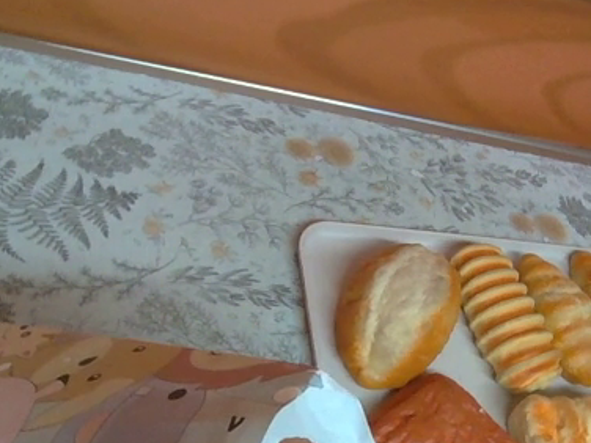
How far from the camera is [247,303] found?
1.630ft

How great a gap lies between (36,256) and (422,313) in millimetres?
292

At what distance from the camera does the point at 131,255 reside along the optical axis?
0.49m

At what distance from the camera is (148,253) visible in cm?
50.0

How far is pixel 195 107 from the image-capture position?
0.62 m

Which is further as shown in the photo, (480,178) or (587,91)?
(587,91)

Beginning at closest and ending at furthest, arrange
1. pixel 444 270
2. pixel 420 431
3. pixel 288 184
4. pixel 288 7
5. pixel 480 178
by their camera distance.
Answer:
1. pixel 420 431
2. pixel 444 270
3. pixel 288 184
4. pixel 288 7
5. pixel 480 178

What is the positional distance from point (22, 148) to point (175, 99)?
15.3 centimetres

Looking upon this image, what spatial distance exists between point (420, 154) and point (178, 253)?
311mm

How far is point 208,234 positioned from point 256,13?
250 mm

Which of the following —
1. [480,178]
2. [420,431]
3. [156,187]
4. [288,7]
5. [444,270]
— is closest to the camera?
[420,431]

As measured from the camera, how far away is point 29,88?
57.5cm

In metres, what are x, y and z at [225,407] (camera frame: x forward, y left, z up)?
(0.161, 0.018, -0.049)

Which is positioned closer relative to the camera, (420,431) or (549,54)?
(420,431)

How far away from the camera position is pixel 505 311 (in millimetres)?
517

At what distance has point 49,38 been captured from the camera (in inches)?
24.93

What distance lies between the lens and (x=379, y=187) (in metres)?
0.63

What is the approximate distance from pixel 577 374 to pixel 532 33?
385 mm

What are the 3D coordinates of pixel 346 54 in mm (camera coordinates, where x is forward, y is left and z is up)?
(686, -57, 182)

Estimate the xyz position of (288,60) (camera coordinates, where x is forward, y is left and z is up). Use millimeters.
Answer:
(685, 6, 173)

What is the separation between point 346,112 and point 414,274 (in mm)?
272

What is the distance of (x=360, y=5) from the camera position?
64.5cm
